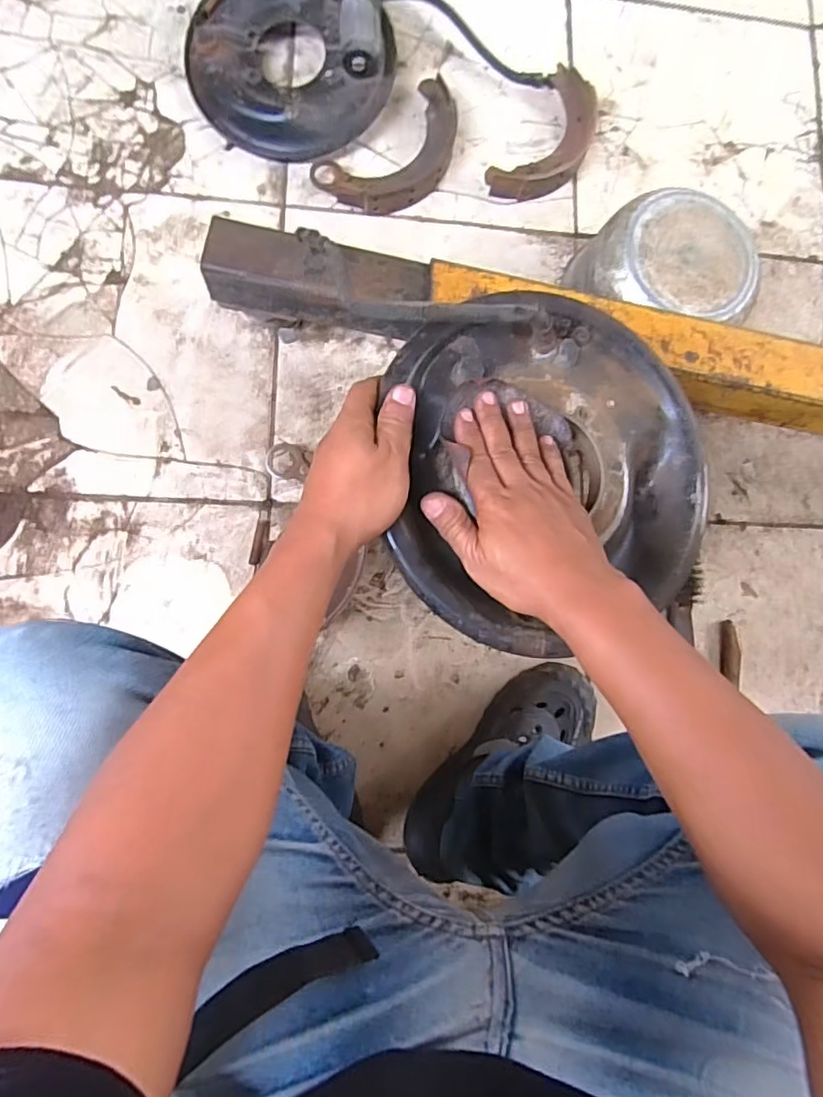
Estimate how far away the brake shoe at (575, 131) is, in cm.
81.3
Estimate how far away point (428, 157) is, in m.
0.764
